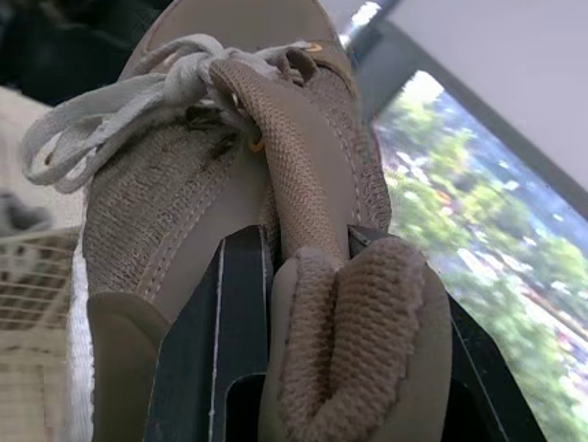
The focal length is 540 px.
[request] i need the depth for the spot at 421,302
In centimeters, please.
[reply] About 6.2 centimeters.
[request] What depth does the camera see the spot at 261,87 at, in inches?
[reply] Roughly 4.1 inches.
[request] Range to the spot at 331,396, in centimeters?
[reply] Close to 6.1 centimeters.
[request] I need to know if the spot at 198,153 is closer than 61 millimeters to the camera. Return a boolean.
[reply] False
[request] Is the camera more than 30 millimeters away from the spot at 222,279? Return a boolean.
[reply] True
